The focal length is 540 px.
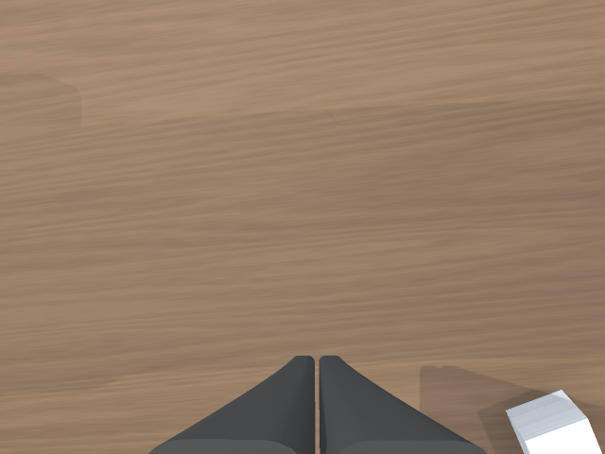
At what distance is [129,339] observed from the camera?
225mm

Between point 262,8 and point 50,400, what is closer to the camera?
point 262,8

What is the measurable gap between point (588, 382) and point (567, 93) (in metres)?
0.11

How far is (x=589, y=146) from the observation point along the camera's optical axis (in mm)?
200

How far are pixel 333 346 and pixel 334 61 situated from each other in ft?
0.37

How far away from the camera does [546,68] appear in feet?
0.65

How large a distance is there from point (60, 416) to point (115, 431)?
0.083ft

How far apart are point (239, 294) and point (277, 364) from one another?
0.03m

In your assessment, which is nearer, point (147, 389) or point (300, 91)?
point (300, 91)

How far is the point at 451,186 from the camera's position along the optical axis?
0.675ft

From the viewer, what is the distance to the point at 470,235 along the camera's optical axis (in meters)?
0.21

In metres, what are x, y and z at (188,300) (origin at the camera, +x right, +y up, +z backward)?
(-0.047, -0.030, -0.220)

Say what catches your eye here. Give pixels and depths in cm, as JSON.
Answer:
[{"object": "cube", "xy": [553, 427], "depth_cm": 19.4}]

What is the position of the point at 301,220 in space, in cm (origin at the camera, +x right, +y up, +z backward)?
(-0.1, 0.2, -21.2)

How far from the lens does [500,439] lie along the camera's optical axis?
218mm

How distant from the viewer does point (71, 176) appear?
21.7 centimetres

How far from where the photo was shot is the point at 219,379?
8.82 inches
